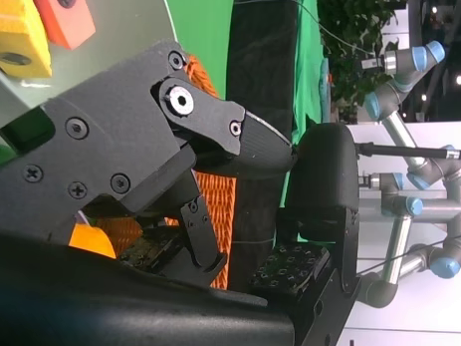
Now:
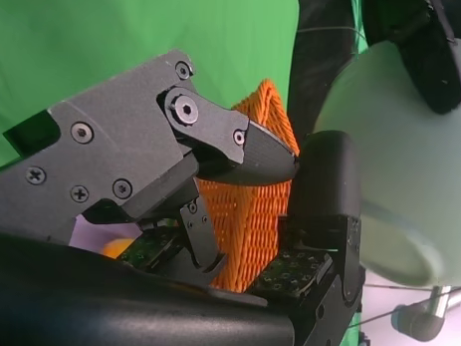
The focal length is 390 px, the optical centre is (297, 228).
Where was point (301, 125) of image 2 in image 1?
[246, 100]
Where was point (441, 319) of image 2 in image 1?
[395, 285]
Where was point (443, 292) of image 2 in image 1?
[395, 260]
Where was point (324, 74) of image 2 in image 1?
[267, 48]
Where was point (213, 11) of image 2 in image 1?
out of view
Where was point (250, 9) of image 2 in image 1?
out of view
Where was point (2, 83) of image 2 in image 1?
out of view
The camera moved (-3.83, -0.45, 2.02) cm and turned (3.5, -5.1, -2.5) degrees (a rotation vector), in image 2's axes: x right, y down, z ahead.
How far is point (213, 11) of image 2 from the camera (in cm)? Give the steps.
Match in image 1: out of view, so can't triangulate
Estimated depth ≈ 46.1 cm
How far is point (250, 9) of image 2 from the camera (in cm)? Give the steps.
Match in image 1: out of view, so can't triangulate
Estimated depth ≈ 57.3 cm
